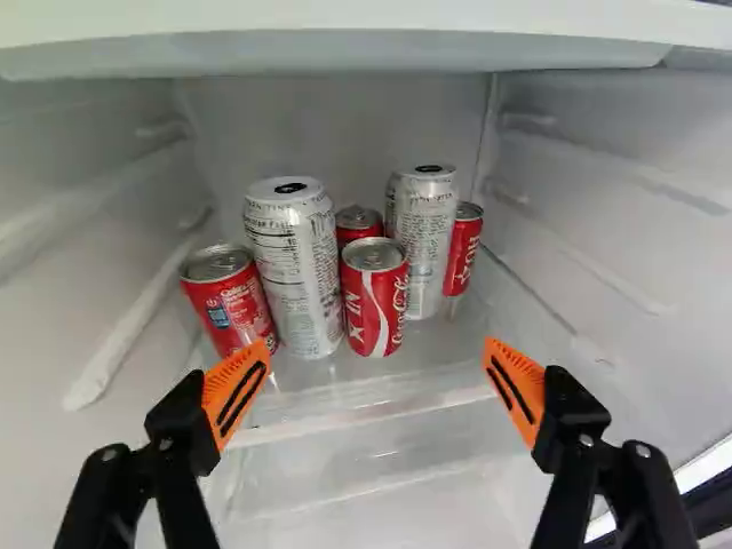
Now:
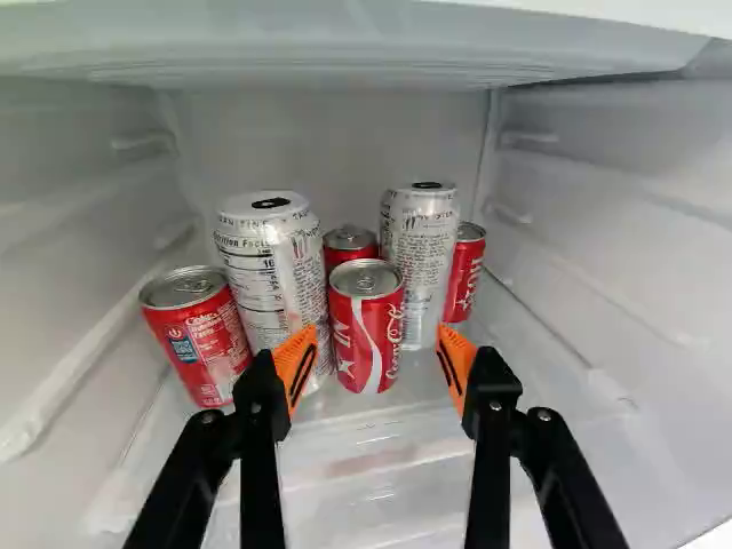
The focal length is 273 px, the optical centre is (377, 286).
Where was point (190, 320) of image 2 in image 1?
[224, 292]
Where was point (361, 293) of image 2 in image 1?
[370, 267]
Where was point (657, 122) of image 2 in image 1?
[642, 109]
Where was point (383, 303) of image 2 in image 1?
[390, 276]
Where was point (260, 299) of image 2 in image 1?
[283, 273]
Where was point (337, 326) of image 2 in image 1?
[349, 297]
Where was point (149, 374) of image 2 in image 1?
[184, 339]
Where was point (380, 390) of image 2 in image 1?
[386, 354]
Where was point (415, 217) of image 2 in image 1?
[418, 199]
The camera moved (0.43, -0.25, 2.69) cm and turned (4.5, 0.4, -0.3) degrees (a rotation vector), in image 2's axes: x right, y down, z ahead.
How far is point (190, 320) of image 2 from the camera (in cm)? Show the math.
Same point in image 1: (224, 292)
Lens distortion: small
With the camera's turn undone = (224, 292) rotated by (-4.5, -0.4, 0.3) degrees = (221, 313)
Shift in x = 221 − 190 = 31 px
Pixels from centre = 221 − 377 = -156 px
Depth = (focal length × move right − pixels from centre × move ahead) / shift = (273 × 0.43 − (-156) × 2.69) / 31 = (117.39 − (-419.64)) / 31 = 537.03 / 31 = 17.3 cm
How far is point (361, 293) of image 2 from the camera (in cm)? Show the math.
Same point in image 1: (370, 267)
Lens distortion: small
With the camera's turn undone = (370, 267) rotated by (-4.5, -0.4, 0.3) degrees = (368, 288)
Shift in x = 368 − 361 = 7 px, too small to triangulate
Depth ≈ 18.4 cm
